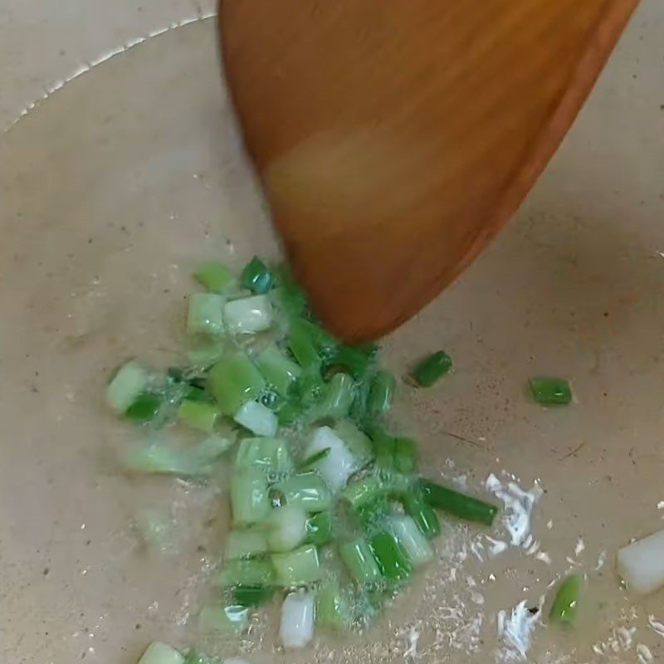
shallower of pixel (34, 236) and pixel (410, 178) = Pixel (410, 178).
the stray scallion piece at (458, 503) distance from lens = 14.1 inches.
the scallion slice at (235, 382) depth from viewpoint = 14.3 inches.
